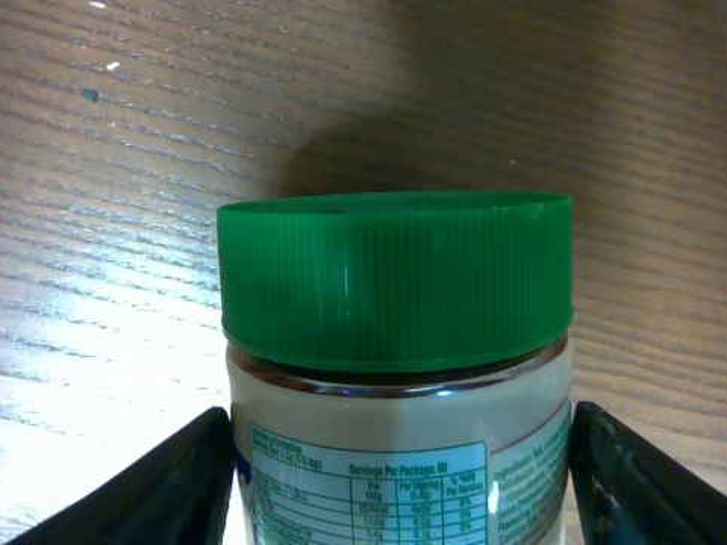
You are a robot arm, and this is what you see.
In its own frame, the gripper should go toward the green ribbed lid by 0 cm to the left and 4 cm up.
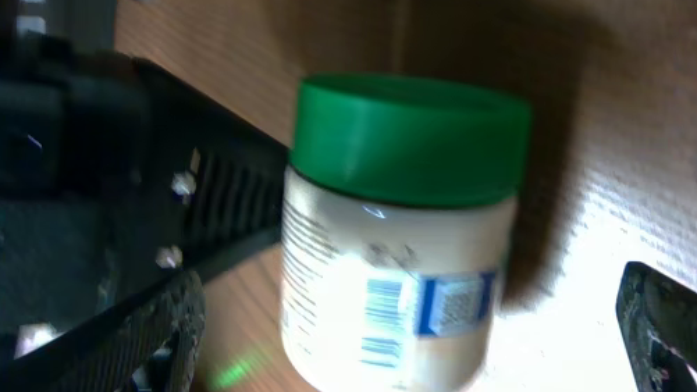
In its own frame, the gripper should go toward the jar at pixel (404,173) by 0 cm to the right and 2 cm up.
